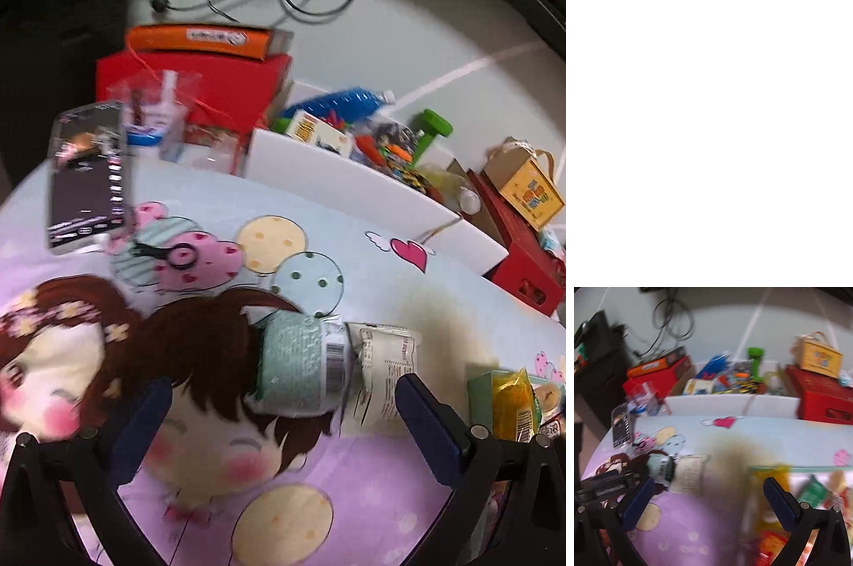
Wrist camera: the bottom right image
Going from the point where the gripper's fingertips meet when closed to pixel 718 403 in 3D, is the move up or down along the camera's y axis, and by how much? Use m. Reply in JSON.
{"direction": "up", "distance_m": 0.116}

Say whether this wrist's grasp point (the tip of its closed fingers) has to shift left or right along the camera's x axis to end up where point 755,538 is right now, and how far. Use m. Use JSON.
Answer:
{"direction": "right", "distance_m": 0.068}

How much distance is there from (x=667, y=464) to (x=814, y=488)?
0.938 ft

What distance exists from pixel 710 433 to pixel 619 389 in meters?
0.565

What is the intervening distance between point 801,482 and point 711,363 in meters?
0.541

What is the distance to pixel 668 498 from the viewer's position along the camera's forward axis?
0.218m

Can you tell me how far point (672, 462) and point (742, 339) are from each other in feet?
1.863

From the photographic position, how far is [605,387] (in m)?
0.458

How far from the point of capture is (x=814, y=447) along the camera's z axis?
0.243 meters

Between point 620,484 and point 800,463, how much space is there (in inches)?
12.34

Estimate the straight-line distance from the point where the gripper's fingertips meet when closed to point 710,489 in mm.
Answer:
119

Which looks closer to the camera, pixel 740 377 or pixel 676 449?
pixel 676 449

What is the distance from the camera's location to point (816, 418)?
0.340 metres

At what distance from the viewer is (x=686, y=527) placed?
0.175 meters

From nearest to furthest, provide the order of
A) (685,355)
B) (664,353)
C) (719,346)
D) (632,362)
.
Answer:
(664,353), (719,346), (685,355), (632,362)

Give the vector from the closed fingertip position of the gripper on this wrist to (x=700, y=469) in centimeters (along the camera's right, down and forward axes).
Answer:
(-2.1, 3.4, 11.7)

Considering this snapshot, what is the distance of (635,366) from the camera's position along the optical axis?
1.681 ft

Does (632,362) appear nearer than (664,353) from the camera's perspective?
No

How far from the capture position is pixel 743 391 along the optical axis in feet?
1.512

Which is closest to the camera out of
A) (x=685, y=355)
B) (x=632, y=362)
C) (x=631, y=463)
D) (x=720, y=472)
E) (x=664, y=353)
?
(x=720, y=472)

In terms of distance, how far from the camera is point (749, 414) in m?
0.379

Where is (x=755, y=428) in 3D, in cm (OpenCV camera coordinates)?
(10.4, 0.4, 31.1)

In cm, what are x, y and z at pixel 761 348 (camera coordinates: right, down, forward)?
(21.7, -36.1, 49.8)

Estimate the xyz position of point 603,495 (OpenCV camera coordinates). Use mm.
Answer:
(-123, 73, 93)

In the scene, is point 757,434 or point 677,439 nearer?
point 757,434

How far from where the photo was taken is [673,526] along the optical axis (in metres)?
0.177

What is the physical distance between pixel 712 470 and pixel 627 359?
855mm
